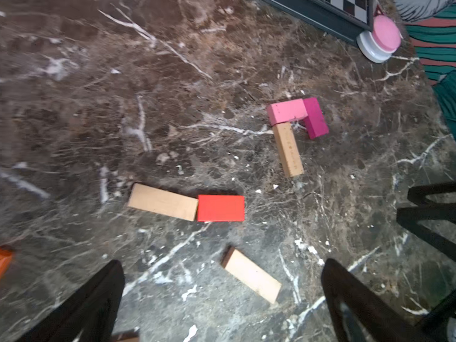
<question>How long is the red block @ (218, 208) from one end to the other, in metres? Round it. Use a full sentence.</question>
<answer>The physical length of the red block @ (218, 208) comes to roughly 0.06 metres.</answer>
